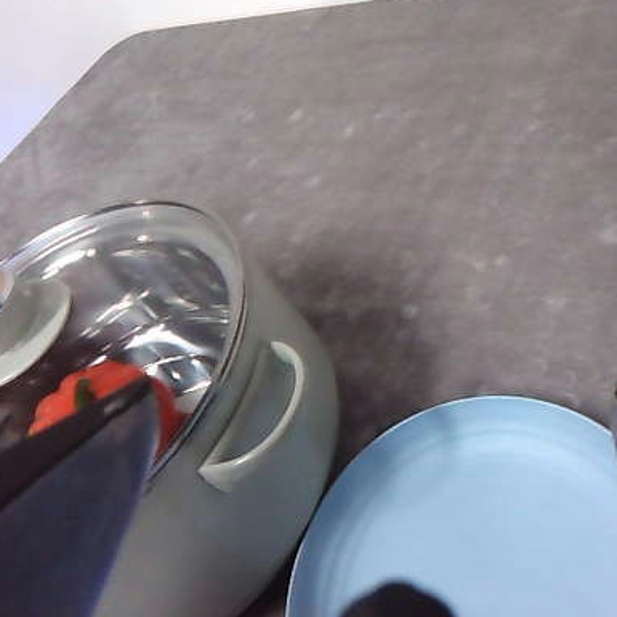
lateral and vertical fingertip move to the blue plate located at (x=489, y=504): Right by 5.6 cm, down by 19.4 cm.
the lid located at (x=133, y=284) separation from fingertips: 38.1 cm.
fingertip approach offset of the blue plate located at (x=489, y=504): 20.1 cm.
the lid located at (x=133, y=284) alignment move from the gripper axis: Left by 16.5 cm, down by 11.6 cm.
